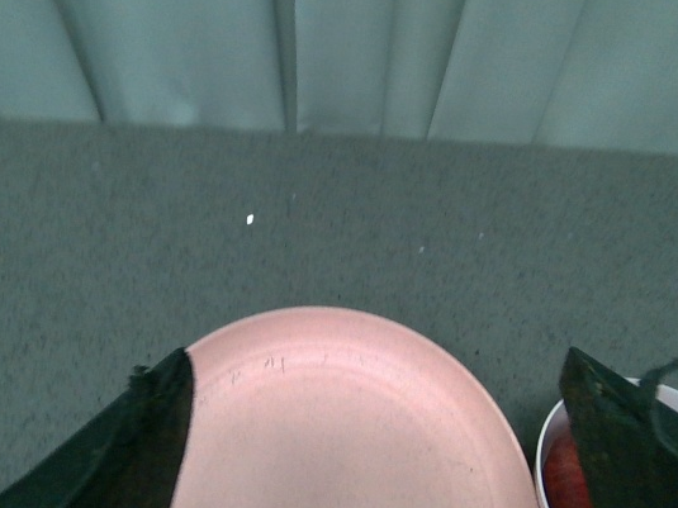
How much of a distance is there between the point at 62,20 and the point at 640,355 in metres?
0.529

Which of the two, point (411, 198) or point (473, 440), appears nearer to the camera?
point (473, 440)

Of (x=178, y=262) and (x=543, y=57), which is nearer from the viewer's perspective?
(x=178, y=262)

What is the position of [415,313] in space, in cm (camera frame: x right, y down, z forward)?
(5.4, 4.3, 36.3)

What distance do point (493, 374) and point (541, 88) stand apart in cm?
25.9

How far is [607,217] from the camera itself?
0.442 metres

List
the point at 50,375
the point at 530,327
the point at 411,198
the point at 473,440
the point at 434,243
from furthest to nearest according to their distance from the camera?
the point at 411,198 > the point at 434,243 > the point at 530,327 > the point at 50,375 > the point at 473,440

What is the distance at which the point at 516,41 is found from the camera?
40.8 cm

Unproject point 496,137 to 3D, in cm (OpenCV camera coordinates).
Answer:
(15.1, -11.2, 49.4)

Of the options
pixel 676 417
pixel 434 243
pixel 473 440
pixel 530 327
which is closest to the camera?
pixel 676 417

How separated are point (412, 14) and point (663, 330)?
1.003 ft

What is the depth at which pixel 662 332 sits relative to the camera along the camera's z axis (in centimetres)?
36.5

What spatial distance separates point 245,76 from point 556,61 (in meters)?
0.264

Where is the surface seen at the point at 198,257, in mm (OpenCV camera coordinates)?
(-109, 3, 388)

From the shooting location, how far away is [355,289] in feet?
1.230

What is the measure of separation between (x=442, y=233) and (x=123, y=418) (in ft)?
1.198

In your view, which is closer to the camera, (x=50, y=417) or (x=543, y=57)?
(x=50, y=417)

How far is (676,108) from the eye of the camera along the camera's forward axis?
462 mm

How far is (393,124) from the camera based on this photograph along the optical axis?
0.493 m

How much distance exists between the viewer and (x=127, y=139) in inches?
18.90

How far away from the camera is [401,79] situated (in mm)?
456

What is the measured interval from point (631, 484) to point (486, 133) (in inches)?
17.72

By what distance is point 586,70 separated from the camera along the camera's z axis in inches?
17.33
